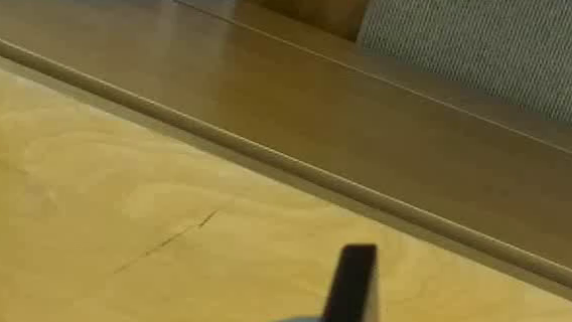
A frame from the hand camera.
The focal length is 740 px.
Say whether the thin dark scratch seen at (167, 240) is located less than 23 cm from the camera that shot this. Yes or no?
no
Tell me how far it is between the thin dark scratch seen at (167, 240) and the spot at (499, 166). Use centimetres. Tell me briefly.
~33.4 cm
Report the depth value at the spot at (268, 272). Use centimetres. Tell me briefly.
52.9 cm.
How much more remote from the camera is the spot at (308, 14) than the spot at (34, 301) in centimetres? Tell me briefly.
by 66.5 cm
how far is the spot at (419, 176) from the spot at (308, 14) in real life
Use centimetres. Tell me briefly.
Approximately 73.4 cm.
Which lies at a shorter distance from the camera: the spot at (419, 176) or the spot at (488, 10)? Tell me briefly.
That's the spot at (419, 176).
